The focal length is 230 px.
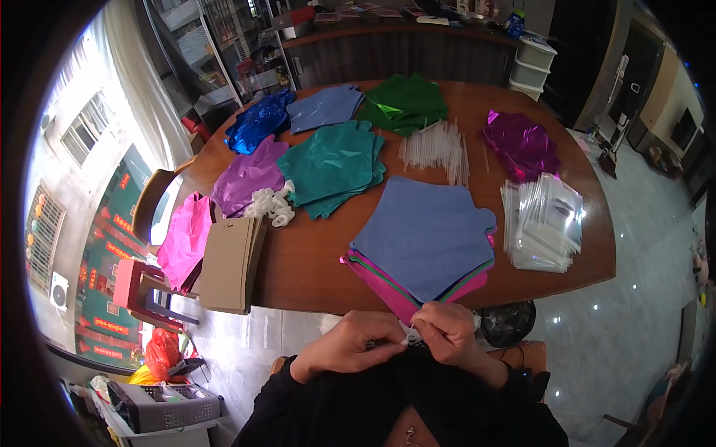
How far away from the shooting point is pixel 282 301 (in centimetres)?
36.1

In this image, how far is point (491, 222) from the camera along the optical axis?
1.314 ft

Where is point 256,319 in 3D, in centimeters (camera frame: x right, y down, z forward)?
(-67.3, 52.0, 108.6)

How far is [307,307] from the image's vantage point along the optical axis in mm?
354

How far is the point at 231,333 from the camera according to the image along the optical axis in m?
1.06

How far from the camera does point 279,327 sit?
107.9cm

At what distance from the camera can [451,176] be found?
45.4cm

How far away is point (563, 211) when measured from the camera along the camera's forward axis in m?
0.40

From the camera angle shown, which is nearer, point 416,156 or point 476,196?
point 476,196

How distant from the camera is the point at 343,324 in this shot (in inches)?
9.21

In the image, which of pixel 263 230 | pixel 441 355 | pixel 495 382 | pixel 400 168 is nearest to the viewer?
pixel 441 355

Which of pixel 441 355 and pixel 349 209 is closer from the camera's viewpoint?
pixel 441 355

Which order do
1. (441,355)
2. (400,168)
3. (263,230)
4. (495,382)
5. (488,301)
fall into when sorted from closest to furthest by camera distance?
(441,355) → (495,382) → (488,301) → (263,230) → (400,168)

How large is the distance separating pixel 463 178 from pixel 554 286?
0.30 metres

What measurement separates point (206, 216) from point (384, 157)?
45.6cm

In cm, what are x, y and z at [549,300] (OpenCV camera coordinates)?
(101.8, 42.9, 100.0)

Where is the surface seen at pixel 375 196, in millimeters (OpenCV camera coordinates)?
(-1, -61, 456)

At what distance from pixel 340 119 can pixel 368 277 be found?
425 mm

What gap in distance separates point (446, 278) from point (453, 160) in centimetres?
26.3

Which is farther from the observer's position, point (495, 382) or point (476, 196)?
point (476, 196)

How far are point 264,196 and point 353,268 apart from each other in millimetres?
232

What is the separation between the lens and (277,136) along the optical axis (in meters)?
0.56

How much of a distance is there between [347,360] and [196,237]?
46.6cm
